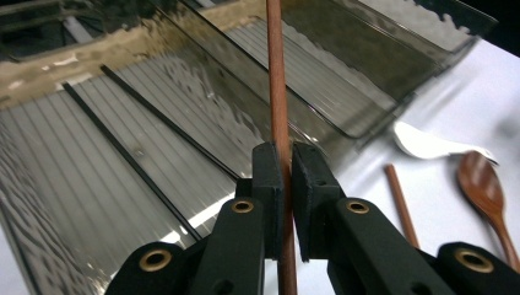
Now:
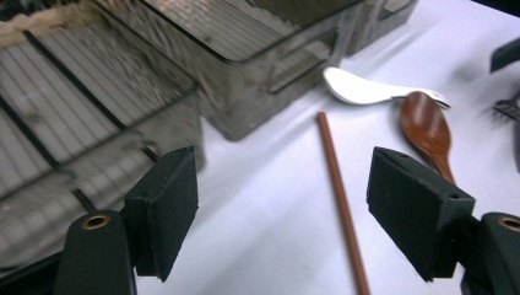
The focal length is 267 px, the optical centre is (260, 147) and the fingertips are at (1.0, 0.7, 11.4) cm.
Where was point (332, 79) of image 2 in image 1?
[401, 135]
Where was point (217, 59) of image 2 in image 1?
[337, 132]
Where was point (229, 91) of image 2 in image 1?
[335, 154]
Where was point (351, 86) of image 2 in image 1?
[414, 140]
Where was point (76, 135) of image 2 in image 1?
[180, 174]
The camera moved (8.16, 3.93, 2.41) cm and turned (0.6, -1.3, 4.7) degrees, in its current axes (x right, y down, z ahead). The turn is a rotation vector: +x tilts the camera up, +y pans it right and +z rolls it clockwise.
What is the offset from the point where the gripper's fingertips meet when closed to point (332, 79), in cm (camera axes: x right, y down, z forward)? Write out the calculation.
Same point in image 1: (401, 135)
Lens distortion: small
With the camera's turn undone = (401, 135) rotated by (-0.6, 1.3, -4.7) degrees = (407, 126)
Shift in x = 407 − 332 = 75 px
Pixels from centre = 407 − 260 = 147 px
Depth = (focal length × move right − pixels from centre × move ahead) ÷ shift = (267 × 8.16 − 147 × 2.41) ÷ 75 = (2178.72 − 354.27) ÷ 75 = 1824.45 ÷ 75 = 24.3 cm
Right of the camera = (x − centre x) × depth ÷ focal length = (332 − 260) × 24.3 ÷ 267 = 6.6 cm
Down from the camera = (y − centre y) × depth ÷ focal length = (79 − 147) × 24.3 ÷ 267 = -6.2 cm
Offset = (right, down, depth) − fingertips = (6.6, -6.2, 24.3) − (1.0, 0.7, 11.4) = (5.6, -6.9, 12.9) cm
Between the fingers? no
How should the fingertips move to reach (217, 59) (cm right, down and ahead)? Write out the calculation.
Same point in image 1: (337, 132)
Lens distortion: small
With the camera's turn undone = (337, 132) rotated by (-0.6, 1.3, -4.7) degrees = (342, 128)
Shift in x = 342 − 217 = 125 px
Pixels from centre = 342 − 260 = 82 px
Depth = (focal length × move right − pixels from centre × move ahead) ÷ shift = (267 × 8.16 − 82 × 2.41) ÷ 125 = (2178.72 − 197.62) ÷ 125 = 1981.1 ÷ 125 = 15.8 cm
Right of the camera = (x − centre x) × depth ÷ focal length = (217 − 260) × 15.8 ÷ 267 = -2.5 cm
Down from the camera = (y − centre y) × depth ÷ focal length = (59 − 147) × 15.8 ÷ 267 = -5.2 cm
Offset = (right, down, depth) − fingertips = (-2.5, -5.2, 15.8) − (1.0, 0.7, 11.4) = (-3.5, -5.9, 4.4) cm
Between the fingers? no
